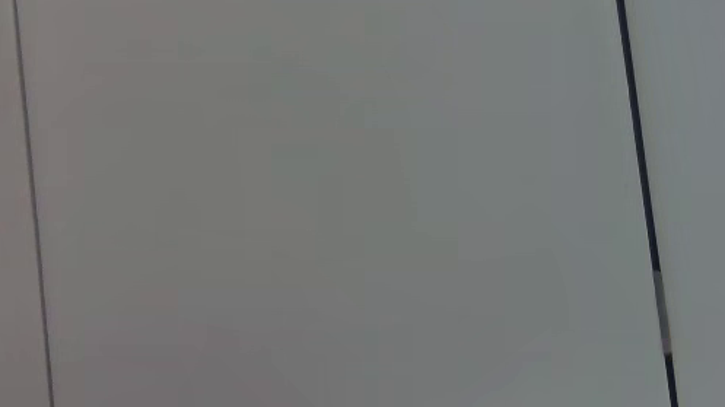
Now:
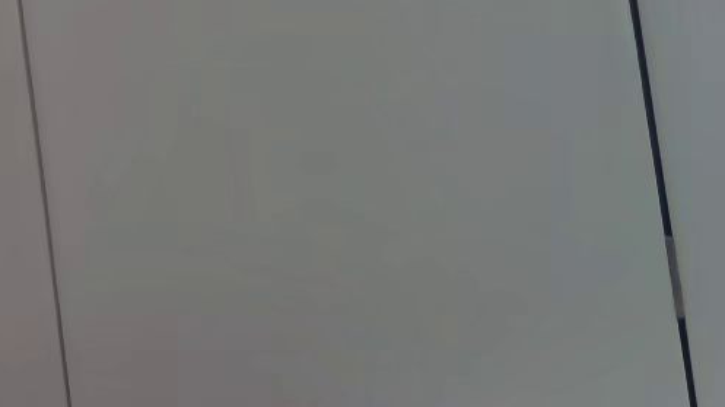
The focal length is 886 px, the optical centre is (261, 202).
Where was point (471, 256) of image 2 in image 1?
[459, 285]
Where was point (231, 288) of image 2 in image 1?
[216, 310]
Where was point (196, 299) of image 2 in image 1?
[181, 321]
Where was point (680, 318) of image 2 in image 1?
[667, 355]
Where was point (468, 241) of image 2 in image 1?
[456, 270]
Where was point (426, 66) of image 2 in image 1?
[417, 93]
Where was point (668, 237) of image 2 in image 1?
[656, 270]
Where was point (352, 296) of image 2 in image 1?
[338, 323]
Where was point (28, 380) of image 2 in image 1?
[9, 398]
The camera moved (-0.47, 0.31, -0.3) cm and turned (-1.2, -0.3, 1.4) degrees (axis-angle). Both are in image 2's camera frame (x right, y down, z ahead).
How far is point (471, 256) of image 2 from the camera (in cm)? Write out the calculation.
Same point in image 1: (459, 285)
Lens distortion: small
Corrected for the turn = (459, 285) rotated by (1.2, 0.3, -1.4) degrees = (465, 261)
Disparity in x = 465 − 471 = -6 px, too small to triangulate
Estimated depth ≈ 52.7 cm
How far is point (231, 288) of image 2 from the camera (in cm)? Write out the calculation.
Same point in image 1: (216, 310)
Lens distortion: small
Corrected for the turn = (216, 310) rotated by (1.2, 0.3, -1.4) degrees = (223, 292)
Disparity in x = 223 − 231 = -8 px, too small to triangulate
Estimated depth ≈ 58.0 cm
